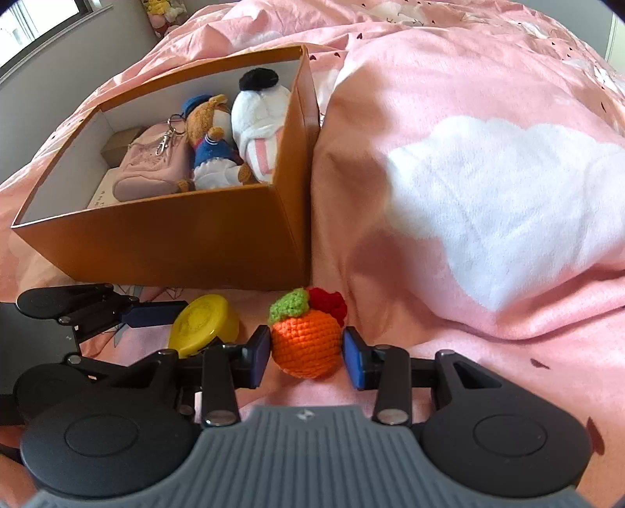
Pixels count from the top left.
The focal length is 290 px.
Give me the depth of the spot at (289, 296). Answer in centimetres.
about 14.5 centimetres
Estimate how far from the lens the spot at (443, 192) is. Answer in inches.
about 5.3 inches
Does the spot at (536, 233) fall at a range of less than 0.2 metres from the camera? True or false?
true
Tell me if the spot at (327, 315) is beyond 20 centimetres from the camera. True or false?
false
